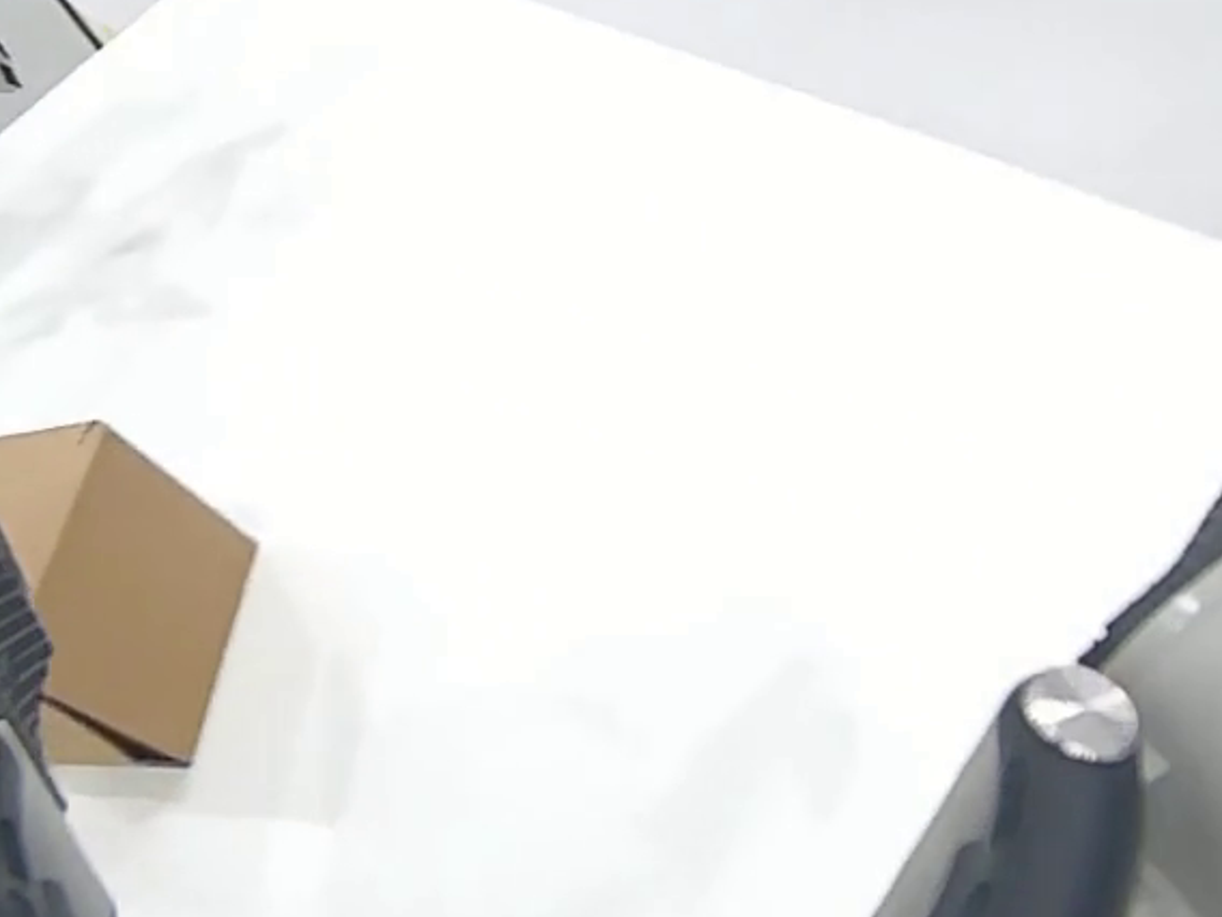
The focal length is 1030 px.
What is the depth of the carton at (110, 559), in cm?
33.1
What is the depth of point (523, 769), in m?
0.28
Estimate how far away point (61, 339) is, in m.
0.49
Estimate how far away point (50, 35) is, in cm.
138.6
